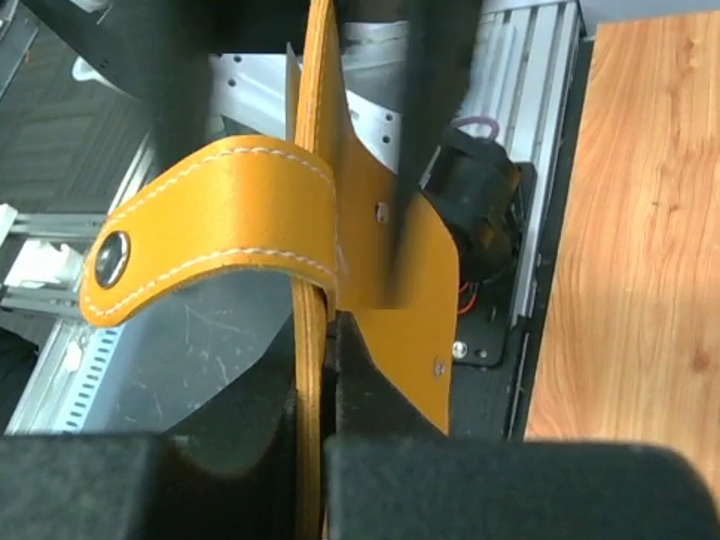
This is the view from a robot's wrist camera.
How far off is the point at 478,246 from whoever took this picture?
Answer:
0.465 m
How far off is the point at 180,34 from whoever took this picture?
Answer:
0.129 m
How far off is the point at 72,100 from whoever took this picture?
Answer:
2.785 m
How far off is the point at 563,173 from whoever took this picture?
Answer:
0.593 m
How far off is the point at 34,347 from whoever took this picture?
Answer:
0.874 m
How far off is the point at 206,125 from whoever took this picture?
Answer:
0.134 m
